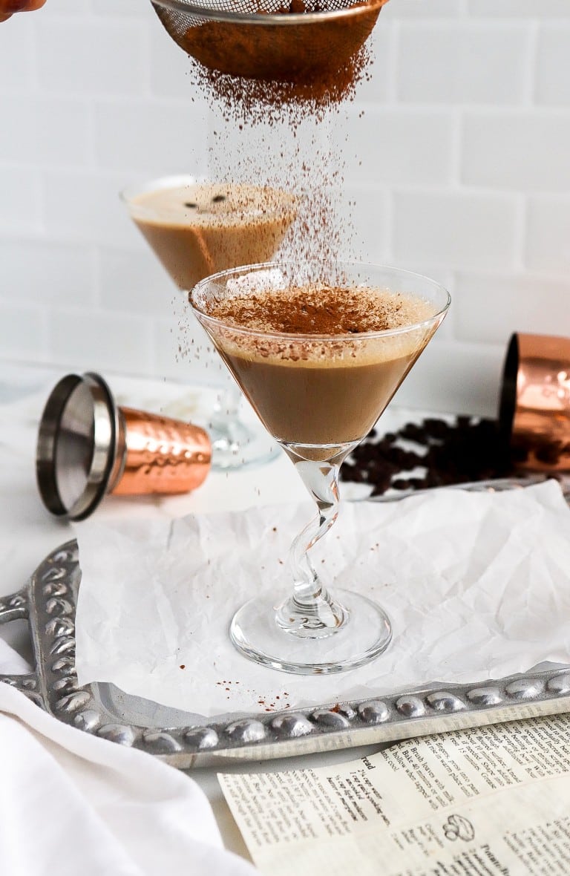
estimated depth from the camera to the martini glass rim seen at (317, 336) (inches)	23.5
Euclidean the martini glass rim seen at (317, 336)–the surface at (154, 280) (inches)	15.7
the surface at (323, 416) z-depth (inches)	25.1
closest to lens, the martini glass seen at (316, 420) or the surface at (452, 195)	martini glass seen at (316, 420)
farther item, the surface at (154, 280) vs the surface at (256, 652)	surface at (154, 280)
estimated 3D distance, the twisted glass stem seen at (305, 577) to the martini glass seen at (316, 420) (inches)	3.3
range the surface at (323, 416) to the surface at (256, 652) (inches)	4.2
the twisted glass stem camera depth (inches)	27.0
